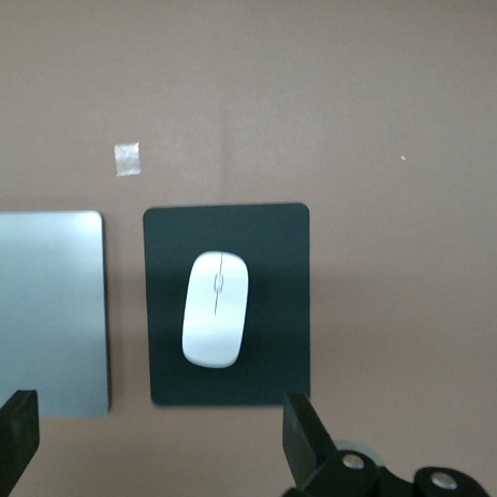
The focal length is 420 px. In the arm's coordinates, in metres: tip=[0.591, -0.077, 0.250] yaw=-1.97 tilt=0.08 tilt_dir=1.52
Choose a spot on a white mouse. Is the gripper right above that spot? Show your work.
White mouse: at (219, 276)
Where the gripper would land: (196, 279)
Gap right in the picture ≈ 0.023 m
Gap up in the picture ≈ 0.003 m
Picture right, in the arm's axes = (cos(yaw), sin(yaw)) = (cos(-1.97), sin(-1.97)) = (-0.389, -0.921)
Picture up, in the arm's axes = (-sin(yaw), cos(yaw)) = (0.921, -0.389)
Move = gap right * picture right + gap up * picture up = 0.023 * (-0.389, -0.921) + 0.003 * (0.921, -0.389) = (-0.006, -0.022) m
New position = tip + move = (0.591, -0.077) + (-0.006, -0.022) = (0.585, -0.099) m
Length of the move = sqrt((-0.006)^2 + (-0.022)^2) = 0.023 m
Lined up (within 0.02 m)? 0.023 >= 0.02, so no
